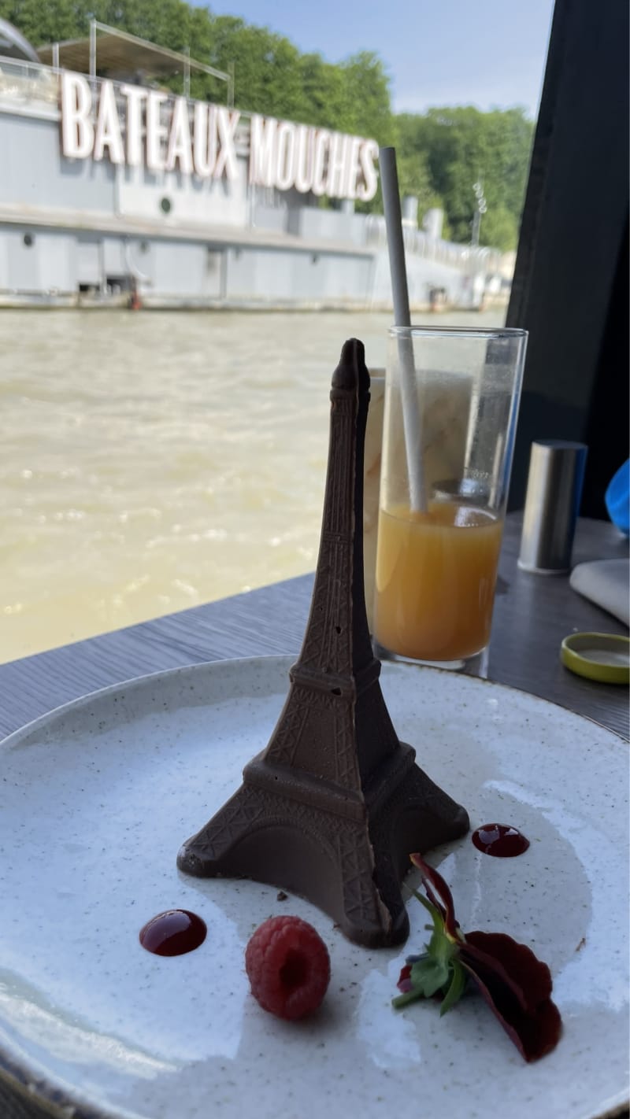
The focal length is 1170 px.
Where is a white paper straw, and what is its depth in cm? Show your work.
Position in the image: (402, 319)
Opposite edges: (385, 148), (419, 511)
Apparent size = √((419 - 385)² + (511 - 148)²) = 365 px
True size ≈ 12.4 cm
Distance from the camera = focal length × true size / apparent size = 1170 × 12.4 / 365 = 39.7 cm
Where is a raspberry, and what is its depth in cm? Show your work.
Position in the image: (287, 967)
Opposite edges: (279, 917), (295, 1017)
Apparent size = √((295 - 279)² + (1017 - 917)²) = 101 px
True size ≈ 2.4 cm
Distance from the camera = focal length × true size / apparent size = 1170 × 2.4 / 101 = 27.8 cm
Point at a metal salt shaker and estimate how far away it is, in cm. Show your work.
Position in the image: (552, 505)
Opposite edges: (542, 573), (561, 439)
Apparent size = √((561 - 542)² + (573 - 439)²) = 135 px
True size ≈ 6.7 cm
Distance from the camera = focal length × true size / apparent size = 1170 × 6.7 / 135 = 58.1 cm
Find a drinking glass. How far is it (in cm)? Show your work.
Position in the image: (444, 491)
Opposite edges: (431, 662), (457, 330)
Apparent size = √((457 - 431)² + (662 - 330)²) = 333 px
True size ≈ 12.4 cm
Distance from the camera = focal length × true size / apparent size = 1170 × 12.4 / 333 = 43.6 cm
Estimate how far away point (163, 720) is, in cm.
37.2
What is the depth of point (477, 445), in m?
0.433
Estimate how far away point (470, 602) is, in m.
0.437
